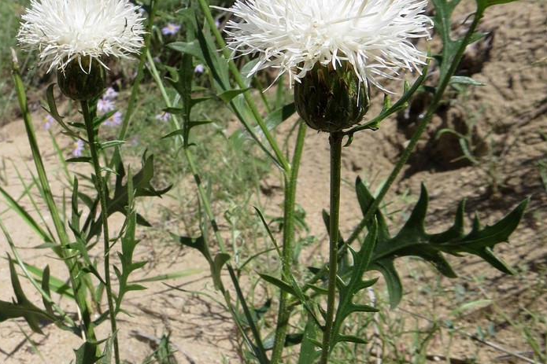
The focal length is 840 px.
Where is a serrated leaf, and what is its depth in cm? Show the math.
Position in the image: (435, 240)
Opposite edges: (375, 242), (512, 233)
Span in pixels = √((512 - 375)² + (242 - 233)²) = 137 px
True span ≈ 3.2 cm
Distance = focal length × true span / span in pixels = 840 × 3.2 / 137 = 19.6 cm
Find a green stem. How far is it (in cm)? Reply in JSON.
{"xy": [274, 363], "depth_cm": 21.9}
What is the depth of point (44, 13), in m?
0.24
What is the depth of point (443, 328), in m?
0.34
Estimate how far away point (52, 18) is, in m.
0.24
